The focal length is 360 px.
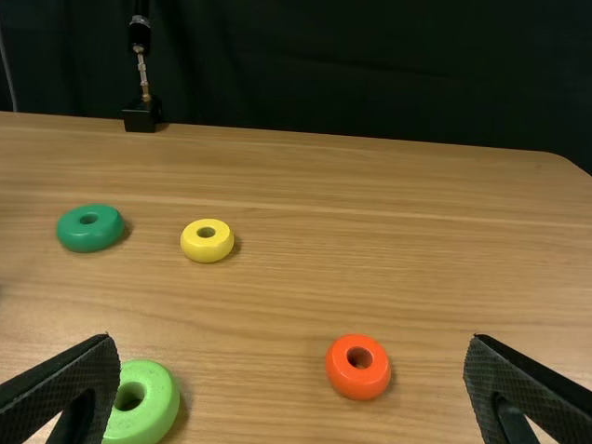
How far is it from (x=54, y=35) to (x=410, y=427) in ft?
2.591

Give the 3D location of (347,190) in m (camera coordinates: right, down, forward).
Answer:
(0.065, -0.040, 0.458)

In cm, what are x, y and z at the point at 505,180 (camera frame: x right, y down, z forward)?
(30.1, -6.0, 51.9)

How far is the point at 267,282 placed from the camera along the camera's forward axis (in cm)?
31.6

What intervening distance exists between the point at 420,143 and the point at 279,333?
45.1 centimetres

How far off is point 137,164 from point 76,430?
44.3cm

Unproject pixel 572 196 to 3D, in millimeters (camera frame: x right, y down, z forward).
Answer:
(378, -34, 494)

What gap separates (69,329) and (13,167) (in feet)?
0.982

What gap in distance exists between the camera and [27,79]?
0.673 m

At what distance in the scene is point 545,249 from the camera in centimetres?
38.9

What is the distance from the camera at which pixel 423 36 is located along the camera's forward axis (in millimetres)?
600

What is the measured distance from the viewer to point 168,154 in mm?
504

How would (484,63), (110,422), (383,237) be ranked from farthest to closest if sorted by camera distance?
(484,63), (383,237), (110,422)

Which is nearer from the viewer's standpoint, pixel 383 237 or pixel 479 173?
pixel 383 237

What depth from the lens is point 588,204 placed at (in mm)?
480

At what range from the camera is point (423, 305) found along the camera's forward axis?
30.9 cm

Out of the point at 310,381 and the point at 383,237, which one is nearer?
the point at 310,381

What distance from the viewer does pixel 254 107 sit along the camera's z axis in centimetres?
68.6

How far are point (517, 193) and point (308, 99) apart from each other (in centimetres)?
37.9

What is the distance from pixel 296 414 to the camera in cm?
22.4

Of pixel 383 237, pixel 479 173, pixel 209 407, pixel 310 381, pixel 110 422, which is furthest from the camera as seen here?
pixel 479 173

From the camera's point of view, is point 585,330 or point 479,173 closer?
point 585,330

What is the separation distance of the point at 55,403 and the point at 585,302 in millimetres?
405
